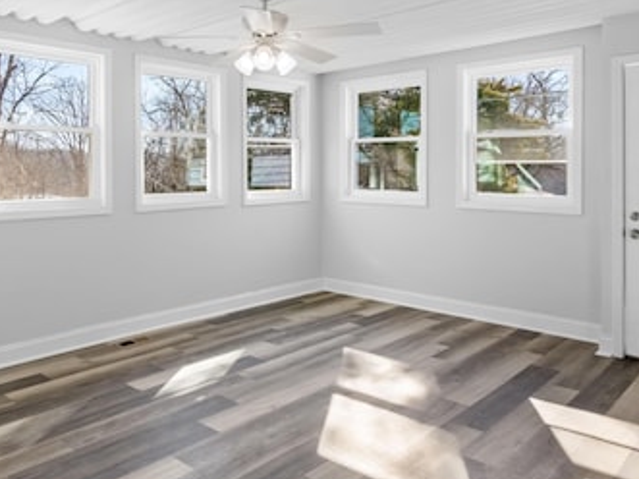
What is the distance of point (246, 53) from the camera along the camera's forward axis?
11.5 ft

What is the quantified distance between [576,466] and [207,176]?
3645 millimetres

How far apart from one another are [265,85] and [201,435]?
3793 millimetres

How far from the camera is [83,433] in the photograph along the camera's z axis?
10.1 feet

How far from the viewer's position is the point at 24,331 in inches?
162

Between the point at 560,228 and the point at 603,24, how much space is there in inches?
62.9

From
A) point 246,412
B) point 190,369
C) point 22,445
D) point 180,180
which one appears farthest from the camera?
point 180,180

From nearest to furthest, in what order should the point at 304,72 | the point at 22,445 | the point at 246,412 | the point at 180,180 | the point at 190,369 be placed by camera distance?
the point at 22,445 < the point at 246,412 < the point at 190,369 < the point at 180,180 < the point at 304,72

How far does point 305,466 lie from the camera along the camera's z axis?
289 cm

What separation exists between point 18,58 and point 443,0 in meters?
2.99

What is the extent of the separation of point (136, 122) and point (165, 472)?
291 centimetres

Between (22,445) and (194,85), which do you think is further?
(194,85)

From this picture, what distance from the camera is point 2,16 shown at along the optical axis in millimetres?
3784

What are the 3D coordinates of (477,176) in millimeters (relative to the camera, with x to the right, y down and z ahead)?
(1386, -582, 5582)

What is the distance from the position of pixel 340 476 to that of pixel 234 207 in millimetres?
3229

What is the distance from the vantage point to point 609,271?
4.75m

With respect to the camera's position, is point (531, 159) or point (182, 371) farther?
point (531, 159)

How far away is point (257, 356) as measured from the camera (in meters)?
4.41

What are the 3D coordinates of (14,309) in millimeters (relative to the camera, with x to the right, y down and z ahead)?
(-2151, 499, 4036)

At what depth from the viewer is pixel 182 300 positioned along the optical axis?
17.1 ft

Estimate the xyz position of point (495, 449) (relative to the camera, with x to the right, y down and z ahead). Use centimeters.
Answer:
(83, 100, 318)

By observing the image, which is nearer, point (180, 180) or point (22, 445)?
point (22, 445)

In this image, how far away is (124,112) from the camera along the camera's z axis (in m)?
4.62
